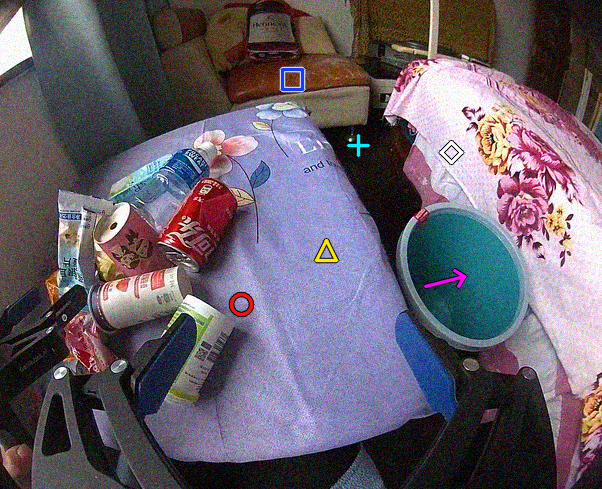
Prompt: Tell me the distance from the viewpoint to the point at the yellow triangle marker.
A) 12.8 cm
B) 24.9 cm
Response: B)

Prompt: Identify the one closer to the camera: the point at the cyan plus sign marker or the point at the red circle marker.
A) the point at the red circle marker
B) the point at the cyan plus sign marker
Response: A)

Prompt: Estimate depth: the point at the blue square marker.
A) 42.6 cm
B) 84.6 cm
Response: B)

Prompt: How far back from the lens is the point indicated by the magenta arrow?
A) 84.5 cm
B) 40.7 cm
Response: B)

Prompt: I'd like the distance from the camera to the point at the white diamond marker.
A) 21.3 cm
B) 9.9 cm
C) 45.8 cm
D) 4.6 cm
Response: C)

